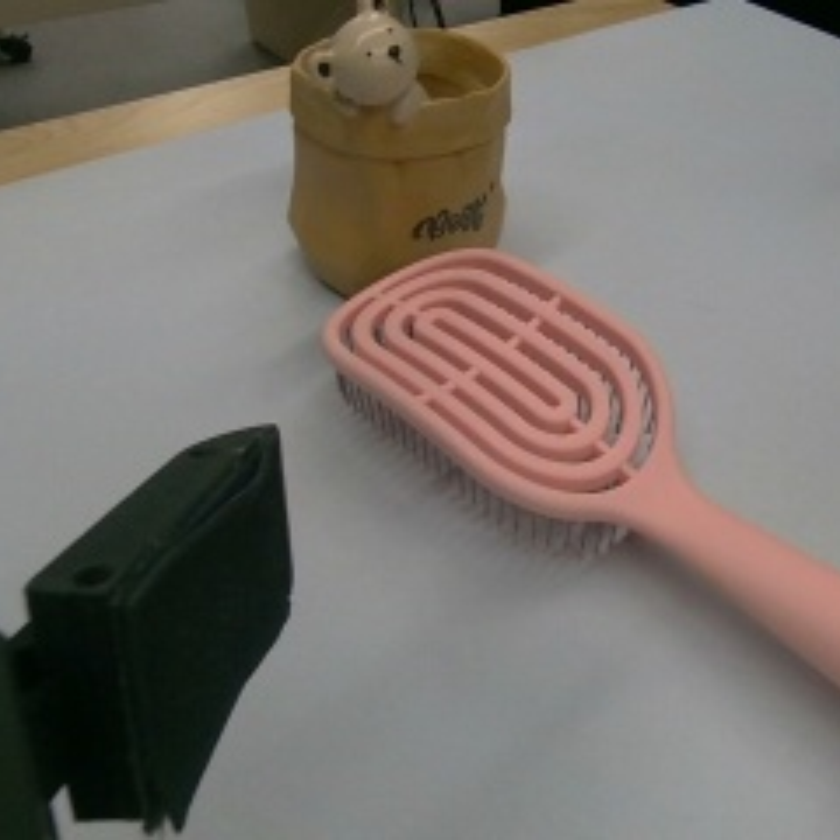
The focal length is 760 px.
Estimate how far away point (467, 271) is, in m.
0.255
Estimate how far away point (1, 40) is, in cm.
177.9
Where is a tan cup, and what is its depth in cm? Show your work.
Pixel: (400, 194)
Edges: (297, 160), (503, 165)
Apparent span = sqrt((503 - 297)**2 + (165 - 160)**2) = 206 px
Real span ~ 7.5 cm
Depth = focal length * real span / apparent span = 760 * 7.5 / 206 = 27.7 cm
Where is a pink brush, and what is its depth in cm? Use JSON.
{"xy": [512, 383], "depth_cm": 22.4}
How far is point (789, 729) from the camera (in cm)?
19.1
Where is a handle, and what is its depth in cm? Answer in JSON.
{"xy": [824, 614], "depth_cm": 18.6}
